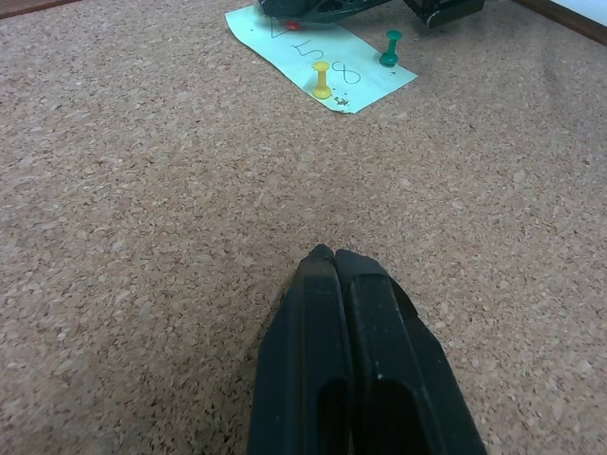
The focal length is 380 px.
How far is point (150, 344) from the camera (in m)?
0.09
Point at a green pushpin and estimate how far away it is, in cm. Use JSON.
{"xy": [391, 47], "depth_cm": 16.3}
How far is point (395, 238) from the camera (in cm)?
11.4
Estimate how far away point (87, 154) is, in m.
0.12
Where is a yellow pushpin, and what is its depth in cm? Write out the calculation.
Pixel: (322, 80)
Edges: (321, 61), (321, 99)
Span in the image = 99 - 61 = 38 px
True span ≈ 1.4 cm
Depth = focal length × true span / span in the image = 380 × 1.4 / 38 = 14.0 cm
